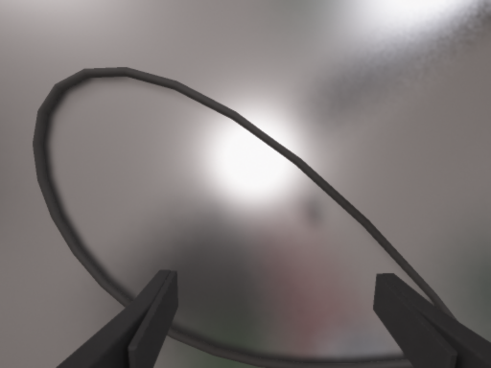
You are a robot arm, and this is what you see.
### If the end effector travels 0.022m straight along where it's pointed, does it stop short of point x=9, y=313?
Yes

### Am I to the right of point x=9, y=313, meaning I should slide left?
Yes

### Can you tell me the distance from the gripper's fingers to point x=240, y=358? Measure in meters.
0.083

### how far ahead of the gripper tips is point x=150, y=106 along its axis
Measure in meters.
0.052

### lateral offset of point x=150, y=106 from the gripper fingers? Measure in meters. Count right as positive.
-0.058

